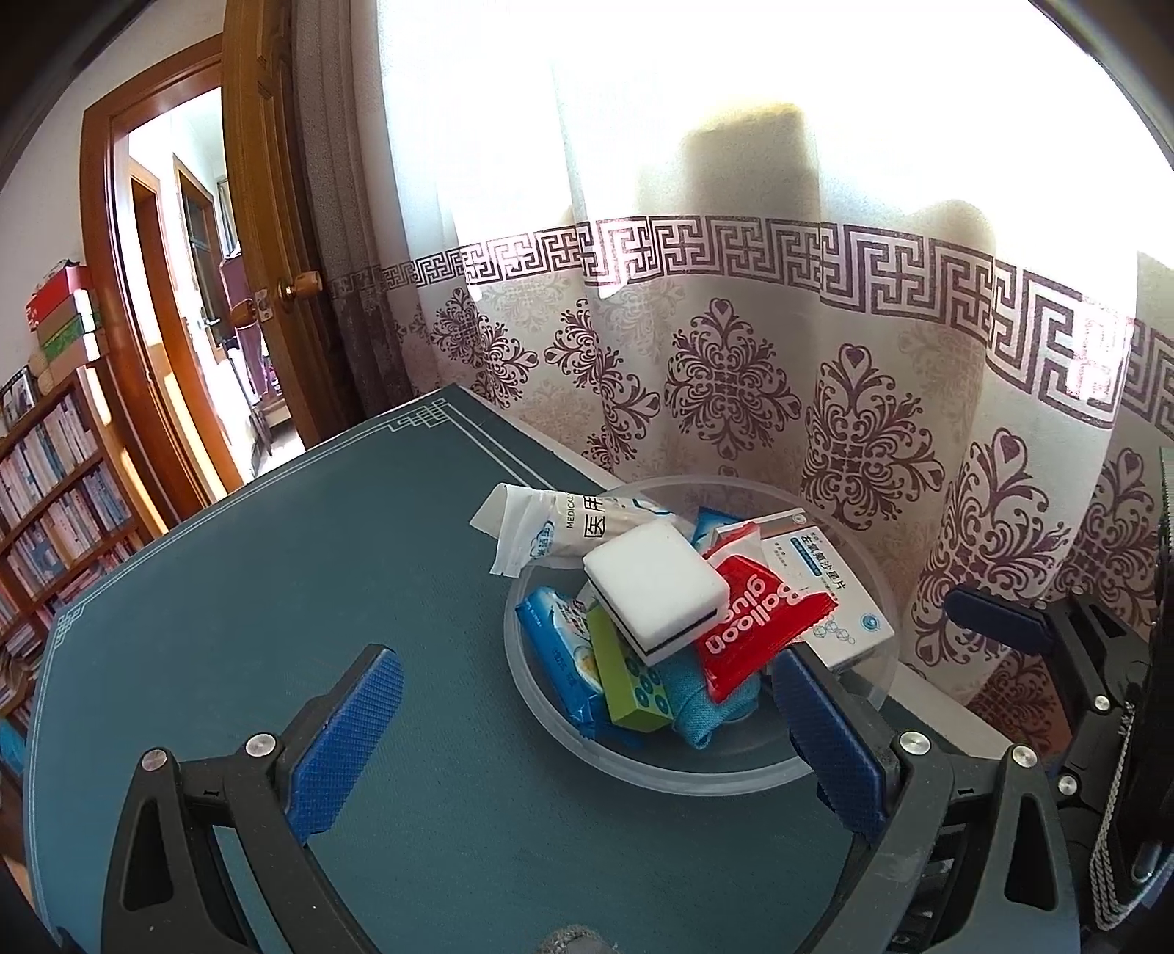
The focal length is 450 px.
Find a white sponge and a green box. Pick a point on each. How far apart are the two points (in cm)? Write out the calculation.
White sponge: pixel (662, 594), depth ~ 17.7 cm
Green box: pixel (637, 704), depth ~ 17.2 cm
Gap in the image plane ~ 4.6 cm
Depth gap = 17.7 - 17.2 = 0.5 cm
Straight-line distance = sqrt(gap in the image plane**2 + depth gap**2) = sqrt(4.6**2 + 0.5**2) = 4.6 cm
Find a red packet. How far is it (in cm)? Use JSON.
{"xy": [768, 614], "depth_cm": 17.8}
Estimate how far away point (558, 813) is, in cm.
18.6
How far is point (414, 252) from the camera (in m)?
0.603
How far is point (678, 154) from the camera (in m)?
0.252
